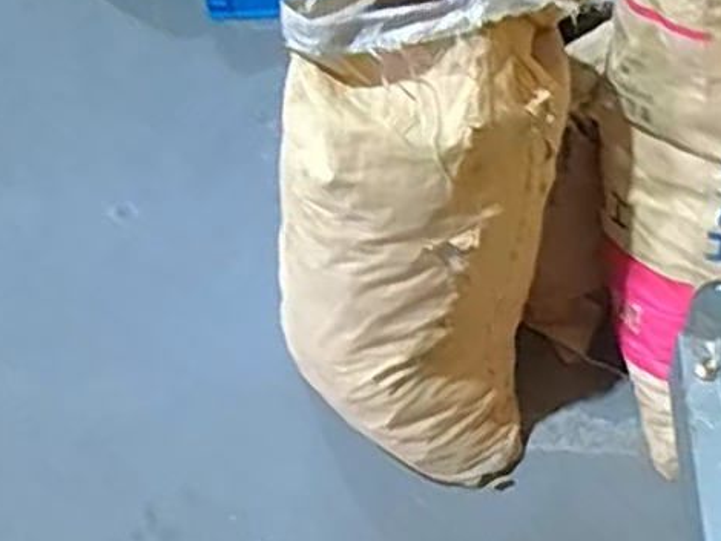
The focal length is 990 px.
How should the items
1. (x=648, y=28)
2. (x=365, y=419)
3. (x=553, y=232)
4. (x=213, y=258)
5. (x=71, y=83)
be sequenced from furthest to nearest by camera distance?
(x=71, y=83) > (x=213, y=258) > (x=553, y=232) > (x=365, y=419) > (x=648, y=28)

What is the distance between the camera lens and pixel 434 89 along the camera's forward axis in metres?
1.021

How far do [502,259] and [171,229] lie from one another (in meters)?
0.780

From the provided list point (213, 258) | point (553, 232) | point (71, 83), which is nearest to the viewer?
point (553, 232)

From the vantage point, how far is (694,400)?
0.439 metres

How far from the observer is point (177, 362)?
164.8 centimetres

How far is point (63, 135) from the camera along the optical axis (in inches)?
72.36

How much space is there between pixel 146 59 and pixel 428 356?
3.353ft

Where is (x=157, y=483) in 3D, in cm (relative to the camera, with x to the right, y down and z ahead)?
(-27.5, 29.3, 138.2)

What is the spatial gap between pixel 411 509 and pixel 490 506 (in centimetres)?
10.5

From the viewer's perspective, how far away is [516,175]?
3.583 feet

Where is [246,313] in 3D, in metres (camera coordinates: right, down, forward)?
(-0.183, 0.072, 1.656)

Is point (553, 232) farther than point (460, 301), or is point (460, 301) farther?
point (553, 232)

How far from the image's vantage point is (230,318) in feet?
5.475

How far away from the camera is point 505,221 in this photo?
3.674 feet

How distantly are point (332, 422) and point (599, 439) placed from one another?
15.21 inches

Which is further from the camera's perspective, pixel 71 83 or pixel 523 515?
pixel 71 83

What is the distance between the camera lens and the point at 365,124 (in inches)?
41.08

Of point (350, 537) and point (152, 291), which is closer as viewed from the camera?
point (350, 537)

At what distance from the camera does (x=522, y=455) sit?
1.331 meters

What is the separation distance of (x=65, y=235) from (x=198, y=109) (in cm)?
32.2

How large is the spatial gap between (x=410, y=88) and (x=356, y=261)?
0.202 m

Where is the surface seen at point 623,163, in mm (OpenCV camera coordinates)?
(345, -141, 1270)
